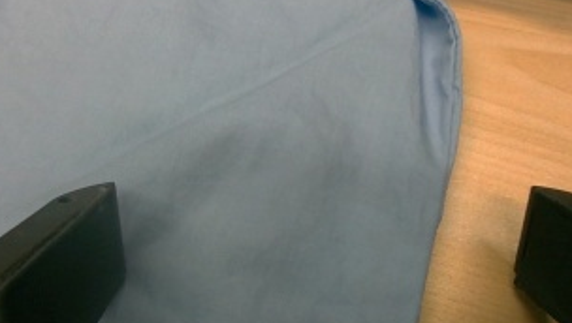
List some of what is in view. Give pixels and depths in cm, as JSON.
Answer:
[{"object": "shirt", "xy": [194, 134], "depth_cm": 10.6}]

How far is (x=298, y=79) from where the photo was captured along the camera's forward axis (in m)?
0.118

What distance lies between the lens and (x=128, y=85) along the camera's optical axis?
0.120 meters

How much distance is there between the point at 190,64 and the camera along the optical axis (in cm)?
12.3

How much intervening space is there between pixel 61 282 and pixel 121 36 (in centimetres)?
9.1

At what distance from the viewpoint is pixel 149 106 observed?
11.7 cm

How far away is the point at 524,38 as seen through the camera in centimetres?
13.2

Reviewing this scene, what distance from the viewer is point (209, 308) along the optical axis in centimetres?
7.8

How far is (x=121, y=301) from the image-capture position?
0.259 ft

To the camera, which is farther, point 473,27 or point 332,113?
point 473,27

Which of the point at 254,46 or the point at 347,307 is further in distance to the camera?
the point at 254,46

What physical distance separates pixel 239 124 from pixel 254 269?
4.1 cm

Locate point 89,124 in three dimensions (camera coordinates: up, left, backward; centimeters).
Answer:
(1.0, 5.5, -11.4)

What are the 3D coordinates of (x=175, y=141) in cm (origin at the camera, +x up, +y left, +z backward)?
(0.5, 2.8, -10.4)

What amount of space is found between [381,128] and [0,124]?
0.106 m

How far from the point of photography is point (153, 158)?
95mm

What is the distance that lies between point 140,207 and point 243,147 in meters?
0.031

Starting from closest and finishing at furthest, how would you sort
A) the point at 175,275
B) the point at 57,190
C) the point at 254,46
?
the point at 175,275 → the point at 57,190 → the point at 254,46
